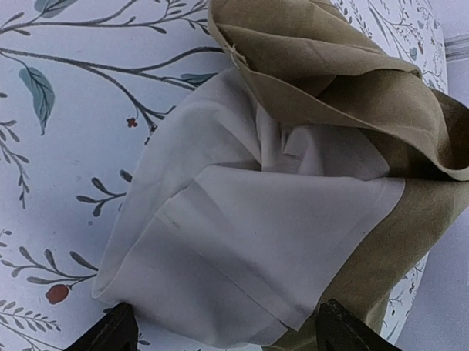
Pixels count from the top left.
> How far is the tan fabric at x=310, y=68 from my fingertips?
I estimate 10.3 centimetres.
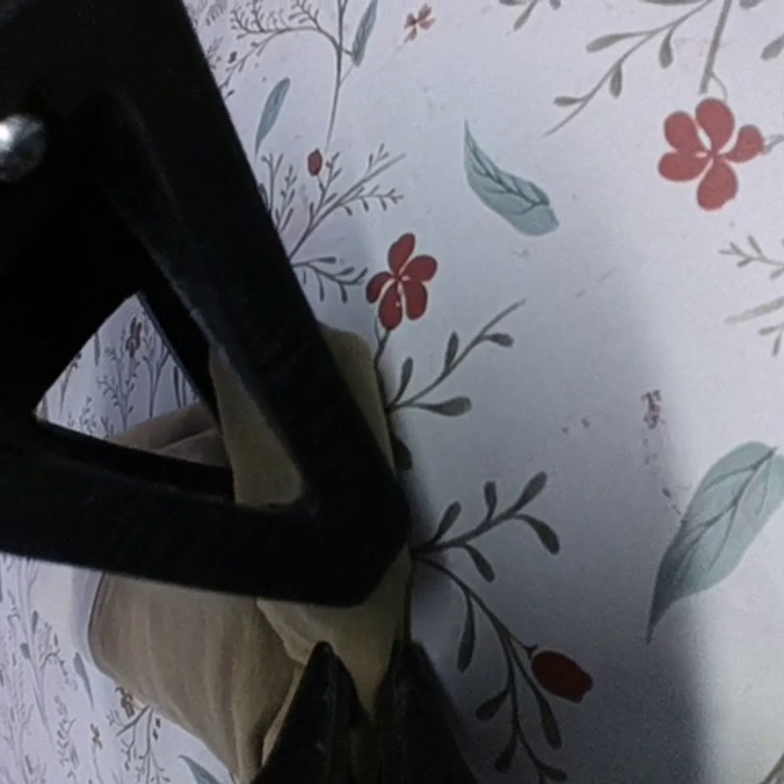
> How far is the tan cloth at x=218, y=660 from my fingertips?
I estimate 4.7 centimetres.
